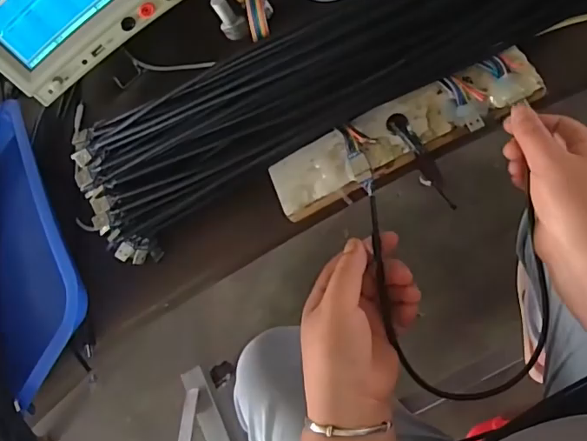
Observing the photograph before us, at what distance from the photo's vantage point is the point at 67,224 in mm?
539

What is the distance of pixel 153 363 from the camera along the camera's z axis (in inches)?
51.88

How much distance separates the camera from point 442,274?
3.502ft

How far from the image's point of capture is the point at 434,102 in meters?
0.406

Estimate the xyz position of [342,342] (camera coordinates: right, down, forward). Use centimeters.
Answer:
(3.2, 8.1, 35.2)

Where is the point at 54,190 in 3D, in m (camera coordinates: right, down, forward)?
(-0.276, -0.041, 0.571)

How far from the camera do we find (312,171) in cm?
43.2

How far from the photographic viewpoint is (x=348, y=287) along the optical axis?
0.368m

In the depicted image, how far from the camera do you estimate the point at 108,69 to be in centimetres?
58.3

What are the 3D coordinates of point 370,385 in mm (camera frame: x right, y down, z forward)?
(51, 112, 351)

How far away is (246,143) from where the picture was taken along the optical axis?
43.8 cm

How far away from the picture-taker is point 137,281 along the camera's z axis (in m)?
0.496
